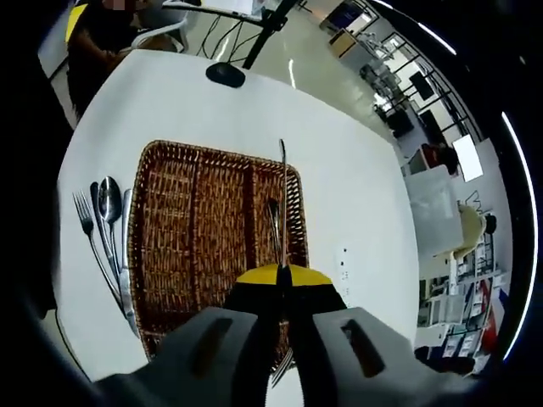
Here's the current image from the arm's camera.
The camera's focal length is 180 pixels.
**For this image, is the camera closer to the spot at (x=411, y=64) or not, when compared with the spot at (x=290, y=35)? Write 1 for yes and 0 for no.**
0

**Give the depth of the spot at (x=164, y=106) relative to the camera. (in cm) Answer in a sentence.**
From the lens, the spot at (x=164, y=106) is about 26 centimetres away.

**Could you check which is nearer to the camera, the spot at (x=151, y=183) or the spot at (x=364, y=56)? Answer in a sentence.**
Of the spot at (x=151, y=183) and the spot at (x=364, y=56), nearest the camera position is the spot at (x=151, y=183).

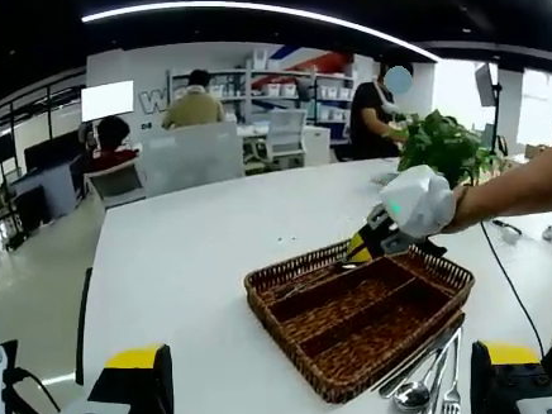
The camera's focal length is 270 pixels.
**For this image, is the camera closer to the spot at (x=242, y=109) or not, when compared with the spot at (x=98, y=275)? Write 1 for yes and 0 for no.**
0

**Give the depth of the spot at (x=122, y=60) relative to the camera. (in cm) Answer in a sentence.**
From the lens, the spot at (x=122, y=60) is about 433 centimetres away.

**Could you check which is nearer to the camera, the spot at (x=152, y=395) or the spot at (x=298, y=166)? Answer in a sentence.**
Of the spot at (x=152, y=395) and the spot at (x=298, y=166), nearest the camera position is the spot at (x=152, y=395).

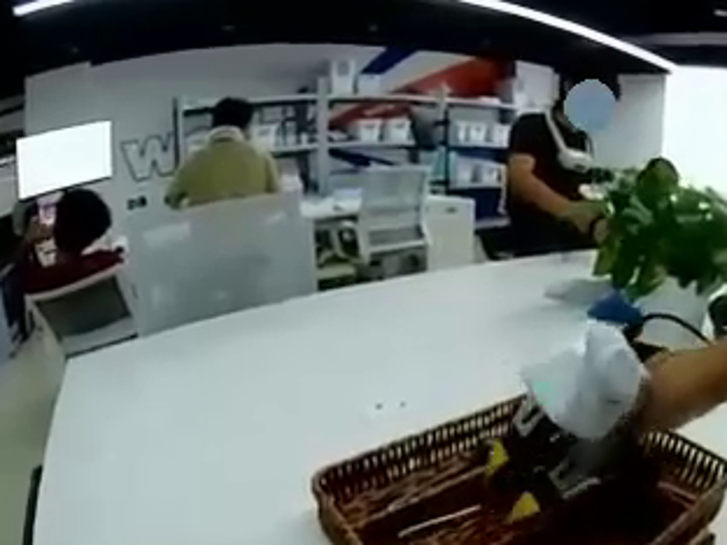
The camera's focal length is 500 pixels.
**For this image, is the camera closer to the spot at (x=357, y=327) or not, when compared with the spot at (x=469, y=91)? Write 1 for yes and 0 for no.**
1

**Give the depth of the spot at (x=353, y=152) relative to the camera. (in cm) Answer in a sentence.**
From the lens, the spot at (x=353, y=152) is about 590 centimetres away.

**Could you check which is nearer to the camera, the spot at (x=273, y=334) or the spot at (x=513, y=213)? Answer in a sentence.**
Of the spot at (x=273, y=334) and the spot at (x=513, y=213), nearest the camera position is the spot at (x=273, y=334).

